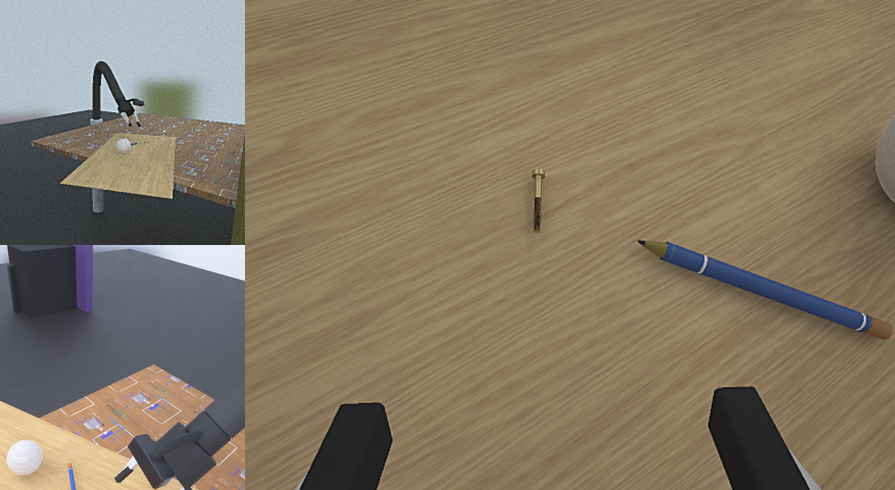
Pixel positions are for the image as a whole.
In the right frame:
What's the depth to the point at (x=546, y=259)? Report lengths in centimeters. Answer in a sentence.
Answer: Seen from the camera, the point at (x=546, y=259) lies at a depth of 20 cm.
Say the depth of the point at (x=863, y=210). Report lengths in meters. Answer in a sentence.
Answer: Seen from the camera, the point at (x=863, y=210) lies at a depth of 0.24 m.
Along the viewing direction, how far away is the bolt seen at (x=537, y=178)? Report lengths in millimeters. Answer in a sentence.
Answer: Relative to the camera, the bolt seen at (x=537, y=178) sits at a depth of 202 mm.
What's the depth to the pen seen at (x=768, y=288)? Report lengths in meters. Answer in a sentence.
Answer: The estimated depth of the pen seen at (x=768, y=288) from the camera is 0.21 m.
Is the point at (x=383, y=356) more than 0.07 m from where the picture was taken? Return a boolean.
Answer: True
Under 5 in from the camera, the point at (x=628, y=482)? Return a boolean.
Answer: False
